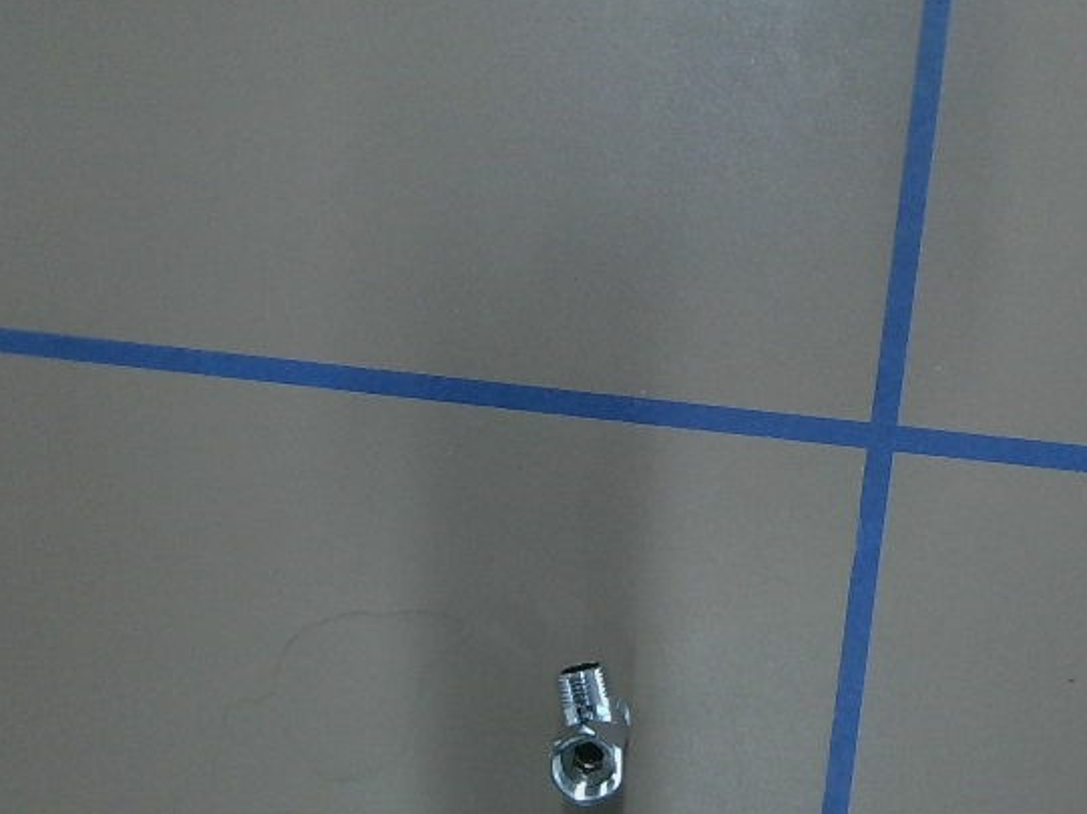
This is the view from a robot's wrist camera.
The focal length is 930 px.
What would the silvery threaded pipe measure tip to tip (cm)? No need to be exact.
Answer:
Roughly 5 centimetres
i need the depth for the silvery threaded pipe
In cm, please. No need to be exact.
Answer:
Roughly 33 centimetres
